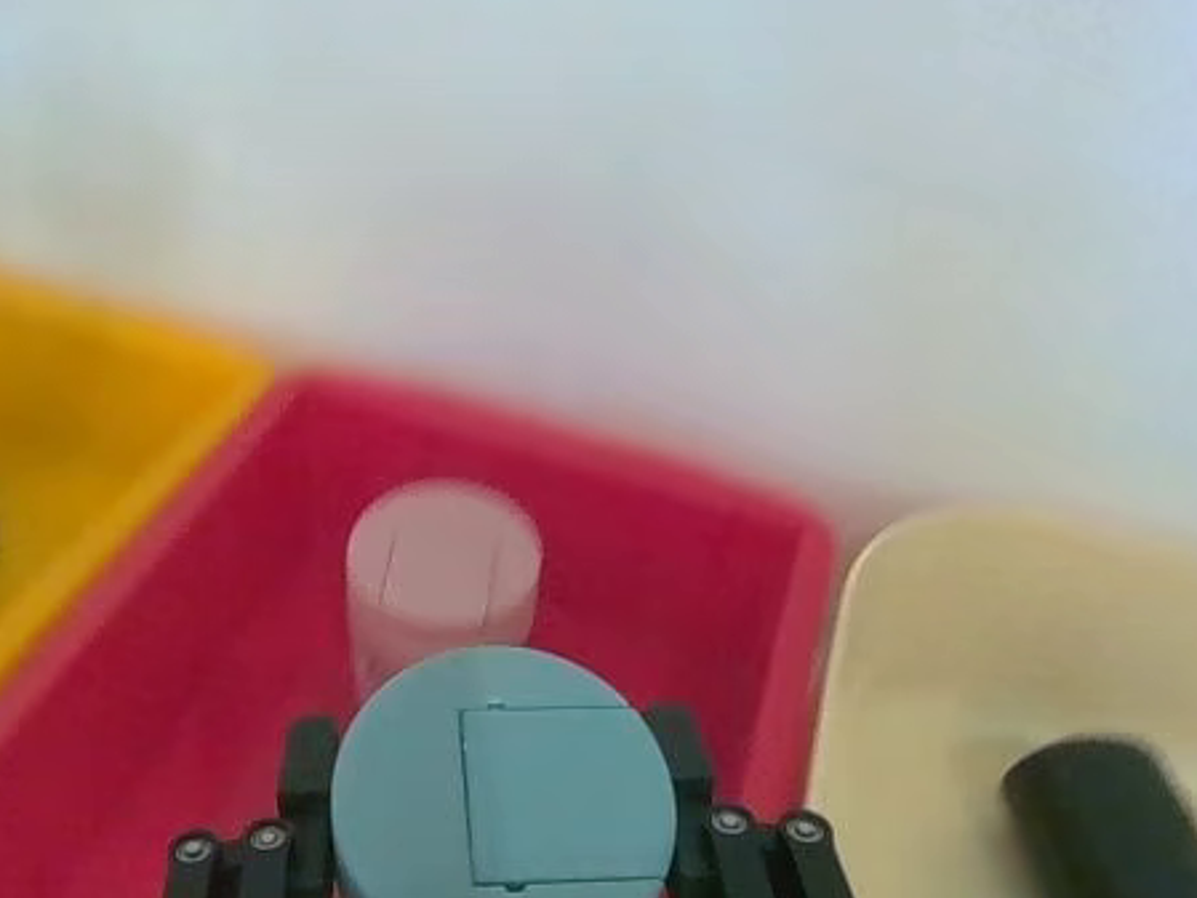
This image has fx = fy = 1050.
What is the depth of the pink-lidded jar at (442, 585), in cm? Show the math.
Real span ≈ 5.0 cm
Endpoints: (345, 594), (542, 577)
Apparent span = √((542 - 345)² + (594 - 577)²) = 198 px
Distance = focal length · real span / apparent span = 1050 · 5.0 / 198 = 26.5 cm
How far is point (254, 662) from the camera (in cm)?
34.3
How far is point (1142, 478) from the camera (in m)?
0.309
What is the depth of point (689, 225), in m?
0.307
